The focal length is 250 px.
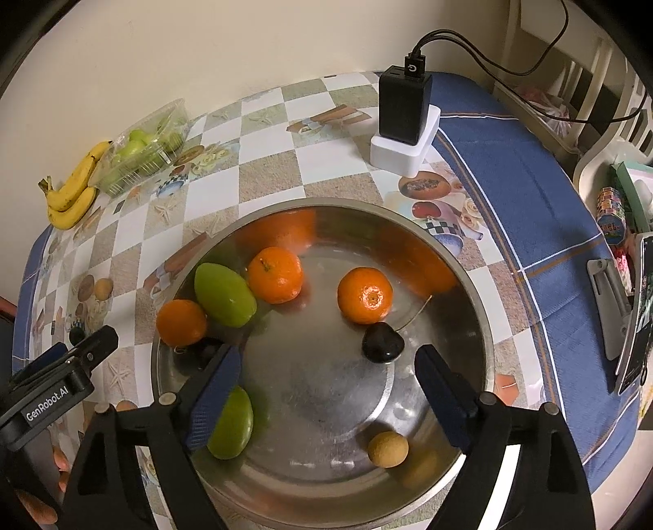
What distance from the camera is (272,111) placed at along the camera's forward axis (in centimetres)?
29.2

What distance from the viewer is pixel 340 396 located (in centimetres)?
15.9

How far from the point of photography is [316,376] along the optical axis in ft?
0.547

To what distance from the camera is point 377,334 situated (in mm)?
153

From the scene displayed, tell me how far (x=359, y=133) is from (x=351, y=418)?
0.284 meters

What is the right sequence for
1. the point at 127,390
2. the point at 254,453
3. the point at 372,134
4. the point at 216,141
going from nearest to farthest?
1. the point at 254,453
2. the point at 127,390
3. the point at 372,134
4. the point at 216,141

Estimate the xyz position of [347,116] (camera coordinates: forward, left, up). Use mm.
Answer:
(267, -27, 208)

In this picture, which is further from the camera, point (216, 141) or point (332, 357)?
point (216, 141)

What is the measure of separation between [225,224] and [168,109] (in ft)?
0.988

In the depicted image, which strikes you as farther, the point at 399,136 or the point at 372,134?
the point at 372,134

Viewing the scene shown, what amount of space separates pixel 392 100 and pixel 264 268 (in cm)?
16.9

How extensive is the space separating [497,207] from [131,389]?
404 millimetres

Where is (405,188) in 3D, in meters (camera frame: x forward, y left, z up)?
(0.216, -0.075, 0.087)

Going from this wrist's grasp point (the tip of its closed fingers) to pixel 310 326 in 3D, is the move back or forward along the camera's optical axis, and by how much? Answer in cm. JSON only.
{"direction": "forward", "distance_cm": 5.1}

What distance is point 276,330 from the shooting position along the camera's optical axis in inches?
7.17

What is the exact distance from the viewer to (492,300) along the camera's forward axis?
16.6cm

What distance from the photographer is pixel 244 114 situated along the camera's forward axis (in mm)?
302

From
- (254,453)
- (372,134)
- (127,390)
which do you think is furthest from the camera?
(372,134)

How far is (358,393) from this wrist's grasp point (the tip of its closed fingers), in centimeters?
5.5

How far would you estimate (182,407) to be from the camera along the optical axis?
6.3 cm

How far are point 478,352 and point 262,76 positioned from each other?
0.465m

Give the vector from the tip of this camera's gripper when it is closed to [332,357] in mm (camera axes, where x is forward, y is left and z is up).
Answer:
(41, -4, -18)

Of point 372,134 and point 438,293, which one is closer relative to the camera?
point 438,293

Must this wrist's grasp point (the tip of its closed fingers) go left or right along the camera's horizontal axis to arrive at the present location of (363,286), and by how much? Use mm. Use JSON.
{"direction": "right", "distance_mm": 23}

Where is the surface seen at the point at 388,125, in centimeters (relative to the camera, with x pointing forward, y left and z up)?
(18.8, -5.7, 13.8)

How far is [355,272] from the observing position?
16.1 centimetres
